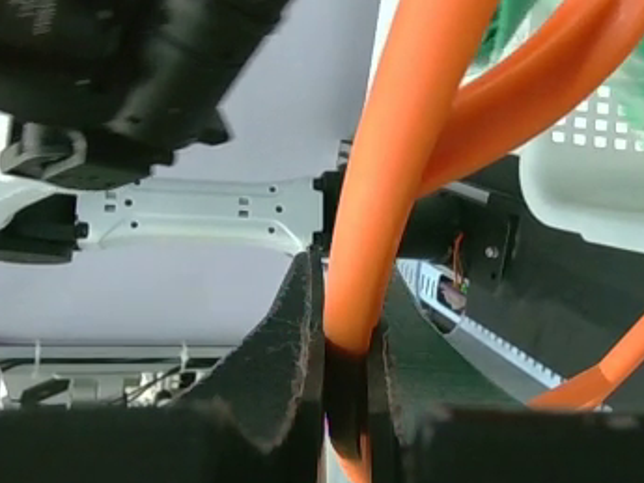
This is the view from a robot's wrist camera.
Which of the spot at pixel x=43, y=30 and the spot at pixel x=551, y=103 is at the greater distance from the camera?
the spot at pixel x=43, y=30
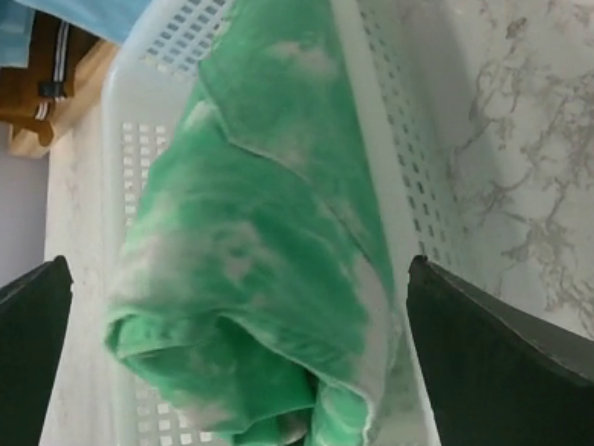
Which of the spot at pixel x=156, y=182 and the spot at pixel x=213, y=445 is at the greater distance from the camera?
the spot at pixel x=213, y=445
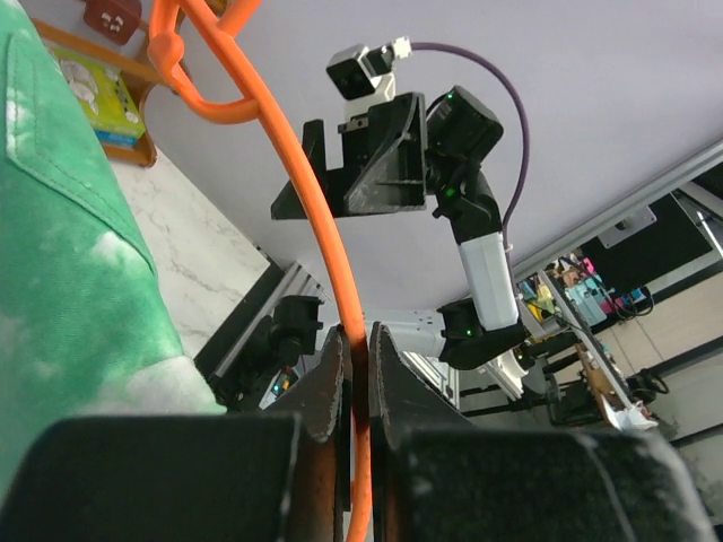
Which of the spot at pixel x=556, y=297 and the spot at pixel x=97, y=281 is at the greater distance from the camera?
the spot at pixel x=556, y=297
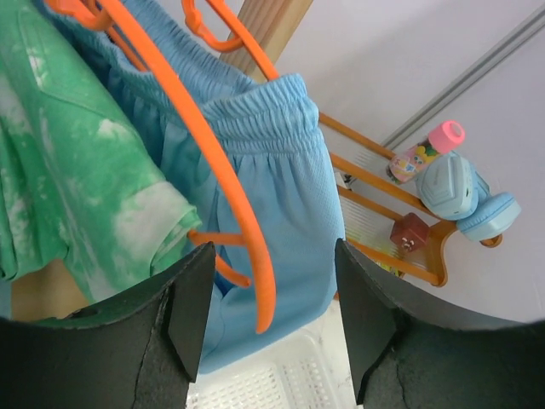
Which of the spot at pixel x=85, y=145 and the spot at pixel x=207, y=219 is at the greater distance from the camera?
the spot at pixel x=207, y=219
